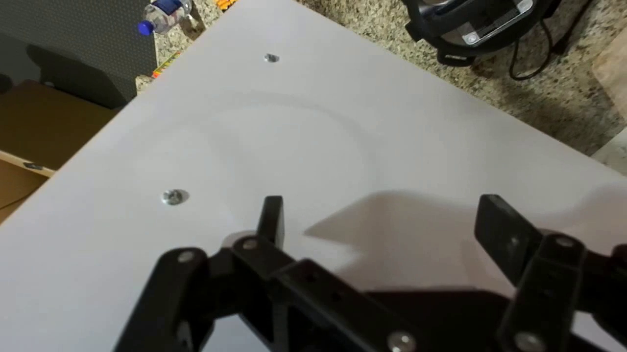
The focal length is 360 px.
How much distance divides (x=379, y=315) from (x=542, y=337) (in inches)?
1.24

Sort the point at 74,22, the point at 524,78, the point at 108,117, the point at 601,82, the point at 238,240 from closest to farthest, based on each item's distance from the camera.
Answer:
the point at 238,240, the point at 601,82, the point at 524,78, the point at 74,22, the point at 108,117

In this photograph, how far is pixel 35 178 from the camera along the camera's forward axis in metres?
2.54

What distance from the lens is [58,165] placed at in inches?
81.51

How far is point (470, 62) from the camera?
2.290 feet

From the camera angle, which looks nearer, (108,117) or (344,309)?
(344,309)

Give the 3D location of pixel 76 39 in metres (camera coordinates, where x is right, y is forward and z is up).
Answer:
(-1.446, 2.167, 0.829)

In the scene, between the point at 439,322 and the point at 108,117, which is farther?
the point at 108,117

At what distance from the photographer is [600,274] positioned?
0.11 m

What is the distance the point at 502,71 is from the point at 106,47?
86.26 inches

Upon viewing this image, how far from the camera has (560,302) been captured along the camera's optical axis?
3.28 inches

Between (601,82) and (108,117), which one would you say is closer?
(601,82)

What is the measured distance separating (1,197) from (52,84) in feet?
2.73

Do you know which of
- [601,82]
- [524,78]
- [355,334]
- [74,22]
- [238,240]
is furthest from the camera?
[74,22]

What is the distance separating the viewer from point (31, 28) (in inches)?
86.43

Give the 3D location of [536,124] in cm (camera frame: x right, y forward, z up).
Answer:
(59.3, 96.8, 14.0)

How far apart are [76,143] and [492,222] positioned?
2596 mm

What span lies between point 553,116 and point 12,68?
3.20 metres

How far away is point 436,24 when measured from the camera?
59.4cm

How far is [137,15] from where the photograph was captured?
1.93 m

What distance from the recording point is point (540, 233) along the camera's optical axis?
126mm

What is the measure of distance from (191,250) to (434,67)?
3.070 feet

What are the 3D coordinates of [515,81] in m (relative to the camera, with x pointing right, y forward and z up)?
(0.498, 0.897, 0.239)
